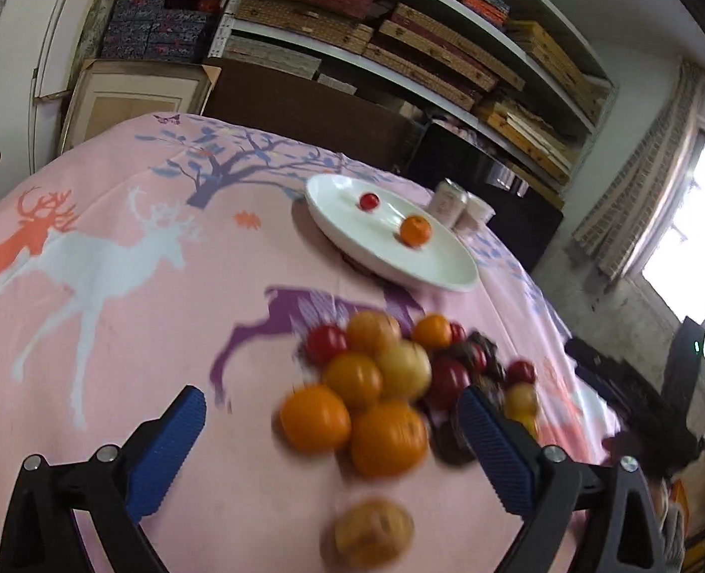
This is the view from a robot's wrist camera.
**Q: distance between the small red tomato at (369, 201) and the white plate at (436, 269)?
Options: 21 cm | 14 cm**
14 cm

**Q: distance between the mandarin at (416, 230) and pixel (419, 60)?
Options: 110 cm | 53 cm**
110 cm

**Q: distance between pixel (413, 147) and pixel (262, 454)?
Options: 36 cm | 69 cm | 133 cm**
133 cm

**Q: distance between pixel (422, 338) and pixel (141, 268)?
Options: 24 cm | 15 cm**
24 cm

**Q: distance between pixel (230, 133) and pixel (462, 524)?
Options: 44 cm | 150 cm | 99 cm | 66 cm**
66 cm

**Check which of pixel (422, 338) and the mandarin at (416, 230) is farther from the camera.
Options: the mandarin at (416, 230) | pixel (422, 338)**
the mandarin at (416, 230)

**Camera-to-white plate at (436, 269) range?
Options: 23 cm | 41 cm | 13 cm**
41 cm

